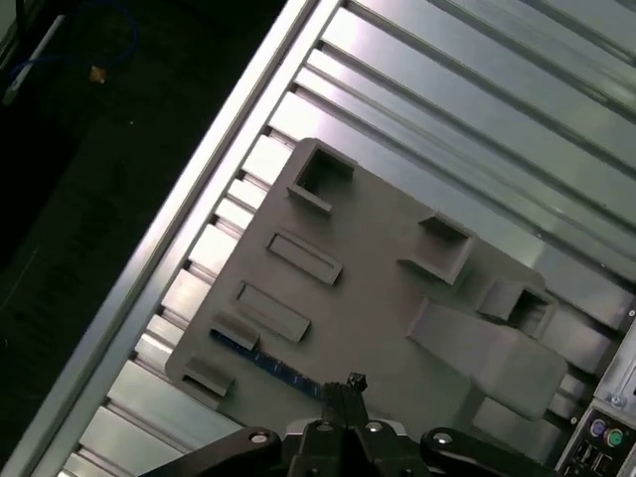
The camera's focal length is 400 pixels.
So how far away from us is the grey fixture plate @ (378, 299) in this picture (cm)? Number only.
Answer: 29.3
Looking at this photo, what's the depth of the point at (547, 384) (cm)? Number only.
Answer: 15.4
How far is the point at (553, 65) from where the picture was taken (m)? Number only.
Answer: 0.309
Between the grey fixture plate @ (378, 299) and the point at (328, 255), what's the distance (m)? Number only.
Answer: 0.051
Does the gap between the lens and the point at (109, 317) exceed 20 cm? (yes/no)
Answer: yes
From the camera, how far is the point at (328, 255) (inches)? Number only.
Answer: 11.1
